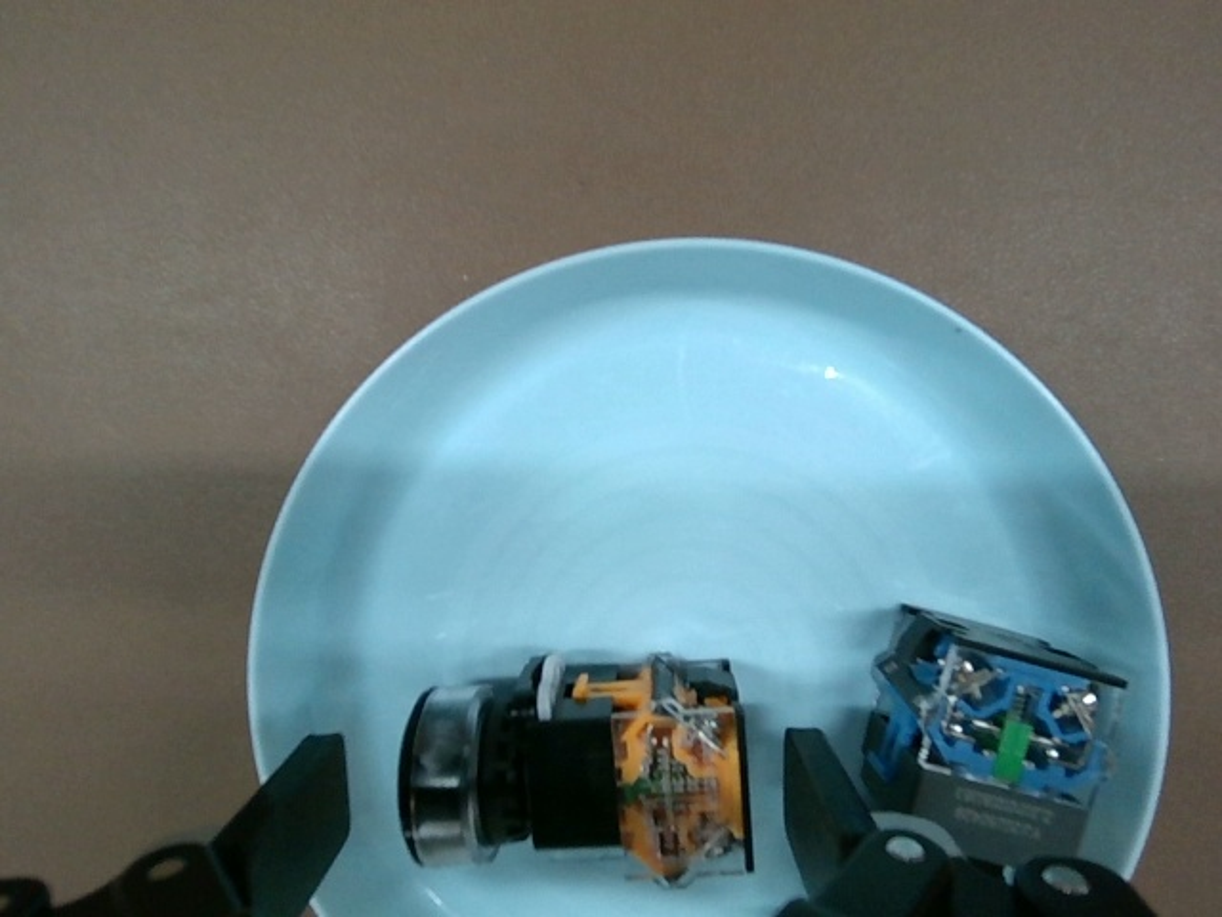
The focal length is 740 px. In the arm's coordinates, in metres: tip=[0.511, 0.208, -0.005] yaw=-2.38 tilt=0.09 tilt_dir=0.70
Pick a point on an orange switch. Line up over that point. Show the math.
Orange switch: pixel (583, 782)
Going straight down, the gripper lands at: (570, 746)
Gap right in the image: about 0.006 m
Gap up in the image: about 0.005 m, ignoring height (the point only appears below the landing spot because of the viewpoint)
Image right, in the arm's axes = (cos(yaw), sin(yaw)) = (cos(-2.38), sin(-2.38)) = (-0.724, -0.690)
Image up, in the arm's axes = (-sin(yaw), cos(yaw)) = (0.690, -0.724)
Move = gap right * image right + gap up * image up = 0.006 * (-0.724, -0.690) + 0.005 * (0.690, -0.724) = (-0.001, -0.008) m
New position = tip + move = (0.511, 0.208) + (-0.001, -0.008) = (0.510, 0.200) m
Length of the move = sqrt((-0.001)^2 + (-0.008)^2) = 0.008 m
Lined up before the move (within 0.02 m)? 0.008 < 0.02, so yes
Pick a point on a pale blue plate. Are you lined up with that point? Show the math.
Pale blue plate: pixel (707, 409)
Going straight down, the gripper lands at: (570, 746)
Gap right in the image: about 0.031 m
Gap up in the image: about 0.074 m
Image right, in the arm's axes = (cos(yaw), sin(yaw)) = (cos(-2.38), sin(-2.38)) = (-0.724, -0.690)
Image up, in the arm's axes = (-sin(yaw), cos(yaw)) = (0.690, -0.724)
Move = gap right * image right + gap up * image up = 0.031 * (-0.724, -0.690) + 0.074 * (0.690, -0.724) = (0.029, -0.075) m
New position = tip + move = (0.511, 0.208) + (0.029, -0.075) = (0.540, 0.133) m
Length of the move = sqrt(0.029^2 + (-0.075)^2) = 0.080 m
Lined up (within 0.02 m)? 0.080 >= 0.02, so no
